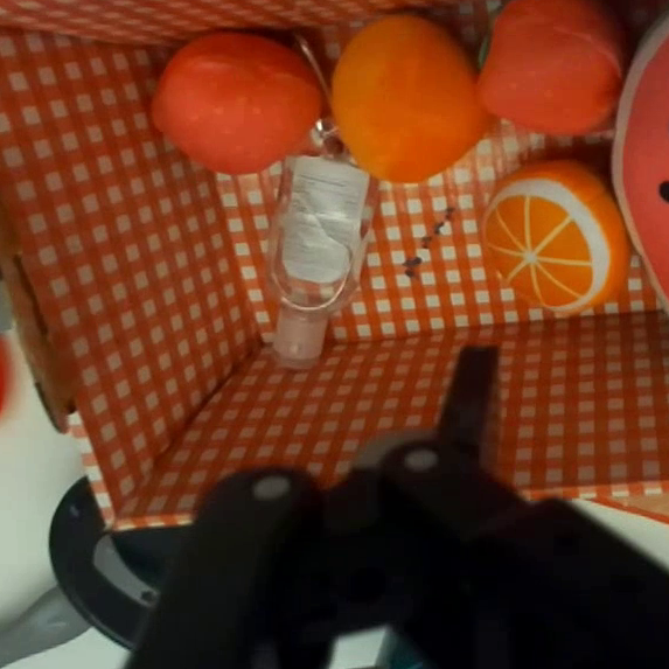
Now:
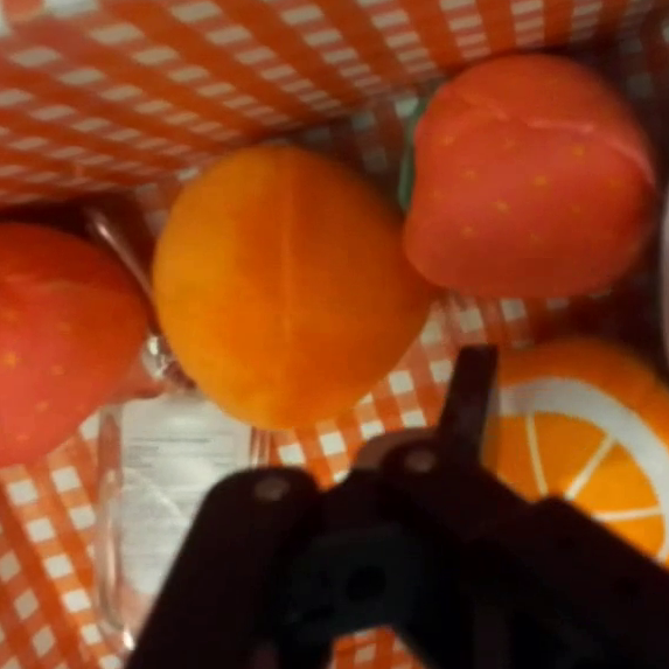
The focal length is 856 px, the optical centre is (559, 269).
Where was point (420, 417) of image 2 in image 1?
[490, 195]
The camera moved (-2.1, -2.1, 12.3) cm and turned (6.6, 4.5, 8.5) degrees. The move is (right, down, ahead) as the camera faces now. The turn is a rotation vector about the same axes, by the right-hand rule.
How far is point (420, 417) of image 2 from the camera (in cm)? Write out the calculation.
In image 1: (490, 195)
Lens distortion: small
Corrected for the turn = (490, 195) rotated by (-6.6, -4.5, -8.5) degrees = (419, 309)
Shift in y = 309 - 417 = -108 px
Pixels from centre = 309 - 269 = 40 px
Depth = (focal length * move down - pixels from centre * move ahead) / shift = (856 * (-2.1) - 40 * 12.3) / (-108) = (-1797.6 - 492) / (-108) = -2289.6 / (-108) = 21.2 cm
